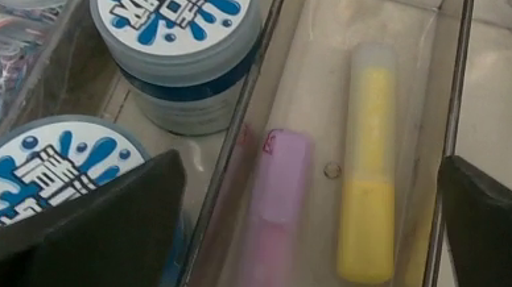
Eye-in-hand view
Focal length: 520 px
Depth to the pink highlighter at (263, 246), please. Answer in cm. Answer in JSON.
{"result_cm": 22.8}
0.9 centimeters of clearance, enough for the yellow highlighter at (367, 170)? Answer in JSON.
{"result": false}
